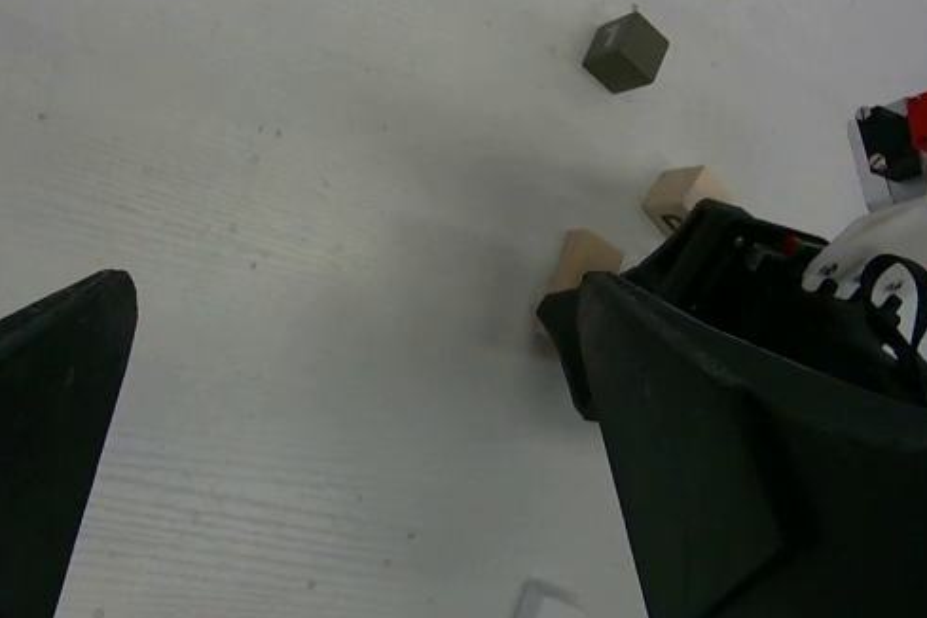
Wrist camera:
Panning which way, left or right, would be a mistake if you want the dark grey-brown cube at x=628, y=52 centred in the shot?
left
Would a small pan to the left move the beige cube at x=677, y=190 closer to the edge of the picture?
yes
If the dark grey-brown cube at x=628, y=52 were pushed sideways toward the image's middle, would it go left or right?
left
